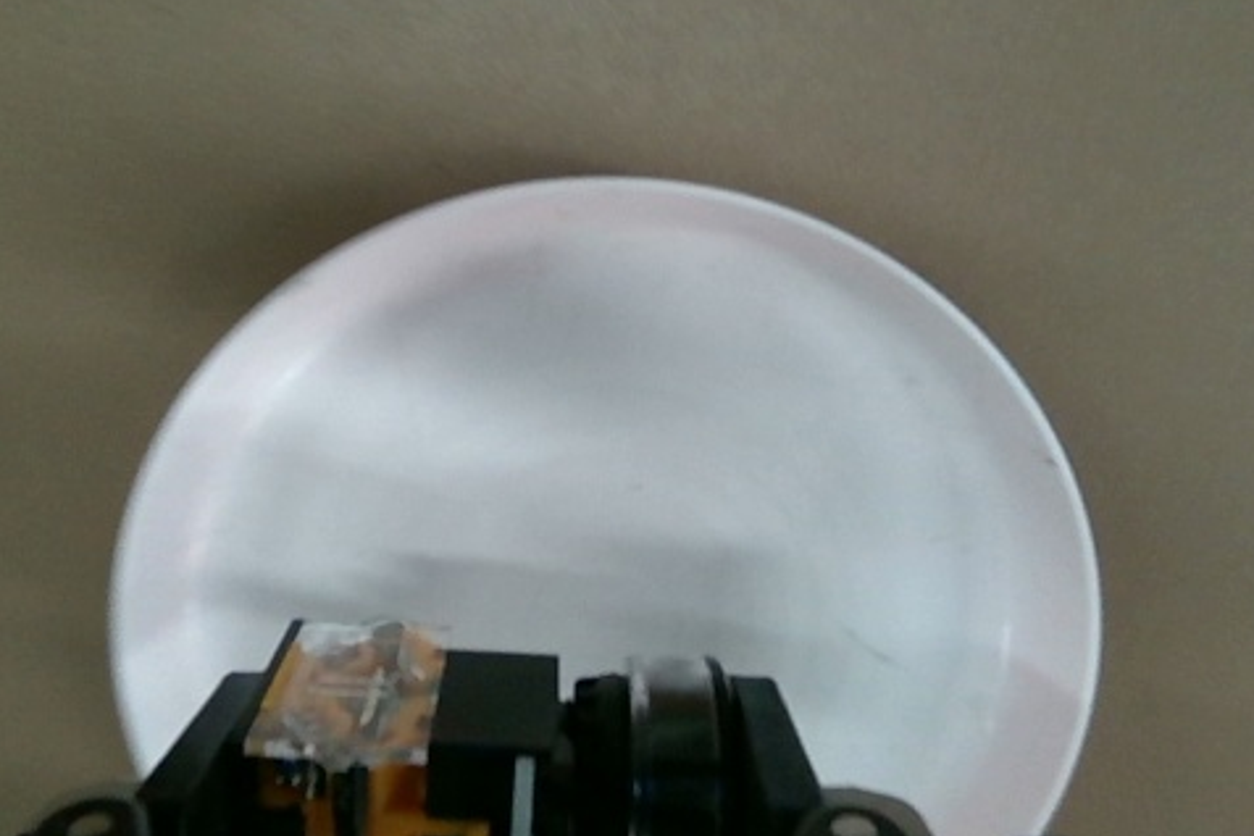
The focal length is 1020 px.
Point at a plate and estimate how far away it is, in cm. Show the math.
Pixel: (595, 419)
Endpoints: (152, 445), (1092, 556)
Apparent span = √((1092 - 152)² + (556 - 445)²) = 947 px
Actual span ≈ 17.0 cm
Distance from the camera = focal length · actual span / apparent span = 1020 · 17.0 / 947 = 18.3 cm
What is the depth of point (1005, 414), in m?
0.183
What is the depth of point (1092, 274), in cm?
19.3
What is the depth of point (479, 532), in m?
0.202
